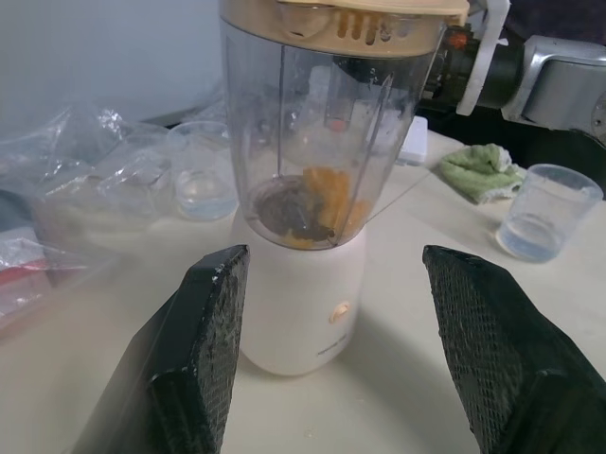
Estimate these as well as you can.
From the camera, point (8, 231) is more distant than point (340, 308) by 0.066 m.
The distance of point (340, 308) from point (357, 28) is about 0.223 m.
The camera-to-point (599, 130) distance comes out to 0.260 m.
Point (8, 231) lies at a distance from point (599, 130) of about 0.535 m.
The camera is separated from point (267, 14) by 0.151 m.
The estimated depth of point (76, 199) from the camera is 0.444 m.
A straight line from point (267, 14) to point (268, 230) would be 0.149 m long.
